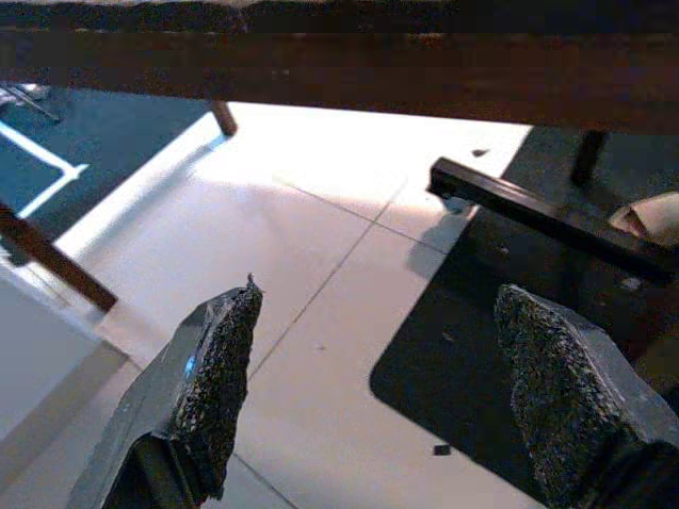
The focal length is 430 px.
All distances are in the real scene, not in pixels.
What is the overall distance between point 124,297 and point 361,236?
602 mm

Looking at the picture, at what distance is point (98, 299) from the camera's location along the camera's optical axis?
0.974m

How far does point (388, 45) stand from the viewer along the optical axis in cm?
21.4

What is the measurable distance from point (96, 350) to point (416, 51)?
2.926ft

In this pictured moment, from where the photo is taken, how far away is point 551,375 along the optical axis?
0.086 m

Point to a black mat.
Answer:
(467, 361)

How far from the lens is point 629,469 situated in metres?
0.070

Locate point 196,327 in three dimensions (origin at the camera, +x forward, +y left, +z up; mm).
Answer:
(89, 29, -15)

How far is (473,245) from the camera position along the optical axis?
0.979 m

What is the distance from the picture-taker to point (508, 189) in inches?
32.36

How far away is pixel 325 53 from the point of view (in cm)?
22.9

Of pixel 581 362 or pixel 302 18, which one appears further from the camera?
pixel 302 18

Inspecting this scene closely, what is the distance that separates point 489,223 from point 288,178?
576mm

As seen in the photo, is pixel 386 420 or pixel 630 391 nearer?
pixel 630 391

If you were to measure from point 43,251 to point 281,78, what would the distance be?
2.518 ft

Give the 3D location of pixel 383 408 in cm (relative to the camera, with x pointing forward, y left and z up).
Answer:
(80.0, -8.0, -28.2)

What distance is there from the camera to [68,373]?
2.743ft
